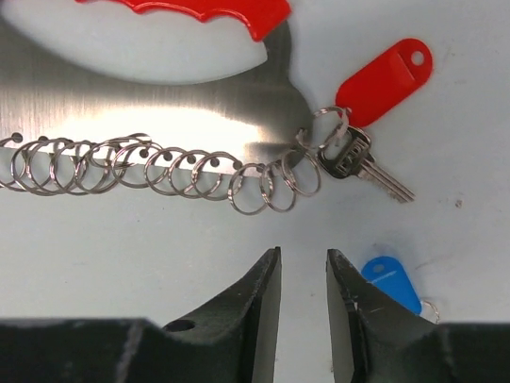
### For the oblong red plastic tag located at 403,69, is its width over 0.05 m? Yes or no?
No.

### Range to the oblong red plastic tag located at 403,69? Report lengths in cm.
I'd say 16.0 cm.

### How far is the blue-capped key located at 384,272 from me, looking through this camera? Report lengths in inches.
Somewhere near 7.1 in.

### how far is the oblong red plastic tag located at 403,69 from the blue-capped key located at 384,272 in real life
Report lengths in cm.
I'd say 9.4 cm.

